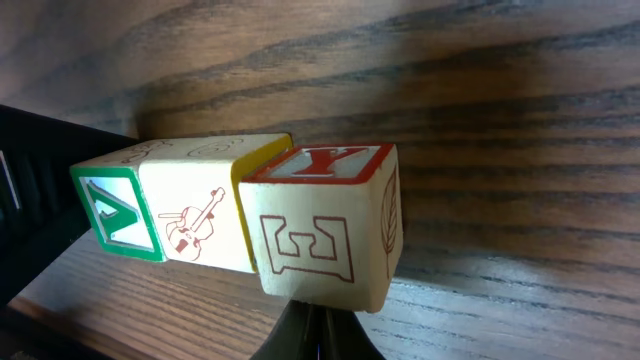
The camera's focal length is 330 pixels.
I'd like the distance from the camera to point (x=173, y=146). around 100 mm
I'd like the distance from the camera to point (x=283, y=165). around 79 mm
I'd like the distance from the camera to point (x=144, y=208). around 88 mm
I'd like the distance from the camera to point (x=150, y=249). around 93 mm
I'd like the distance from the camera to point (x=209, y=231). around 81 mm
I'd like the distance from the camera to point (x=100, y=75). around 120 mm
